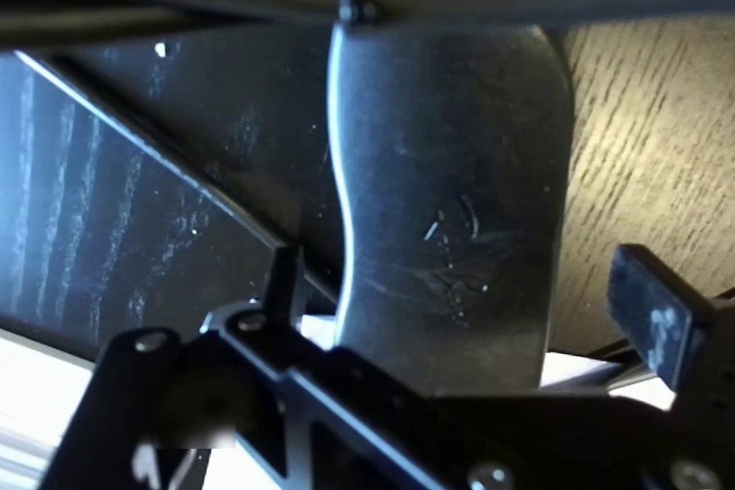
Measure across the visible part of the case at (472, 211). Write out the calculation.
Physical size ≈ 6.5 cm
Edge pixels: (342, 211), (563, 211)
Size in the image = 563 - 342 = 221 px
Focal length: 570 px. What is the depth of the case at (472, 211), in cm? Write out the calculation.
Depth = focal length × physical size / size in the image = 570 × 6.5 / 221 = 16.8 cm
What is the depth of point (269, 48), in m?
0.196
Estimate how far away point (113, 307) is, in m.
0.241
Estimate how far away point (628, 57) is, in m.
0.191
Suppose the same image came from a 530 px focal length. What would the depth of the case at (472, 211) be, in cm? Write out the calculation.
Depth = focal length × physical size / size in the image = 530 × 6.5 / 221 = 15.6 cm
